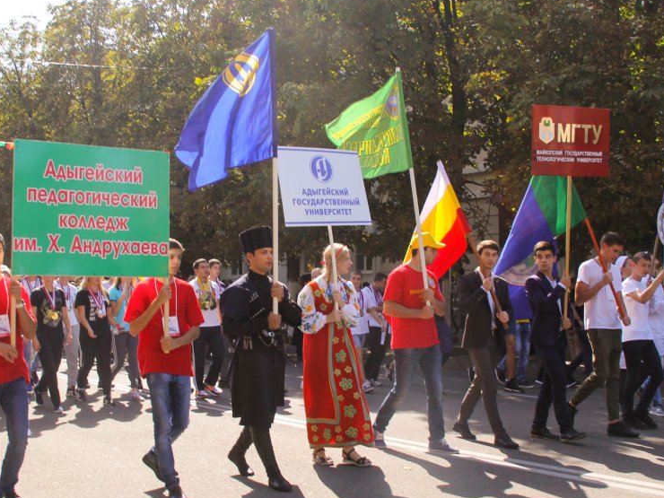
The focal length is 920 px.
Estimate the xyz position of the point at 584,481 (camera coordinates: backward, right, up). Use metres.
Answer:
(-6.96, 1.90, -1.75)

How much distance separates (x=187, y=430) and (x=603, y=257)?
176 inches

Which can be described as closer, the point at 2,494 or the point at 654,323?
the point at 2,494

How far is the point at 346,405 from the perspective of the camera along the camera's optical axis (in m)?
7.35

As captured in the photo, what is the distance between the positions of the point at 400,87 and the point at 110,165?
3135 millimetres

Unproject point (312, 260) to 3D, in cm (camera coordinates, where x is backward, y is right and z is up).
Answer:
(-2318, -49, -30)

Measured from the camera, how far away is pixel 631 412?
372 inches

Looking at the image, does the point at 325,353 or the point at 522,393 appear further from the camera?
the point at 522,393

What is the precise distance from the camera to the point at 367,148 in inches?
338

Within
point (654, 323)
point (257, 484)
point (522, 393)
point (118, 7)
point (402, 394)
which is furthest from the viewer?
point (118, 7)

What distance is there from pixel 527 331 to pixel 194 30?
17.0 metres

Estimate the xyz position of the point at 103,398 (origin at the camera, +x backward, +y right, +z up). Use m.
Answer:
(-12.05, -3.02, -1.98)

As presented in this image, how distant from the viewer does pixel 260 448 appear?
6712 millimetres

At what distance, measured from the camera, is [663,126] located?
49.2ft

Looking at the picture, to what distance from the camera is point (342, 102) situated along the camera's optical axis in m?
18.4

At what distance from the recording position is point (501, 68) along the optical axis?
16.8m

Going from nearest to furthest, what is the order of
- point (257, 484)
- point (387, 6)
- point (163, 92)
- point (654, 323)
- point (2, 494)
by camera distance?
point (2, 494) < point (257, 484) < point (654, 323) < point (387, 6) < point (163, 92)

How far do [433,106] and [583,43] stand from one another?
12.9ft

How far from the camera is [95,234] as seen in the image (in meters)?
6.12

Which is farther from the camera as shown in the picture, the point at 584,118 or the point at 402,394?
the point at 584,118

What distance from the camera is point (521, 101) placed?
15537mm

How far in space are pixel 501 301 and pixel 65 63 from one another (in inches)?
1127

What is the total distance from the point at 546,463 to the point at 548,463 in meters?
0.02
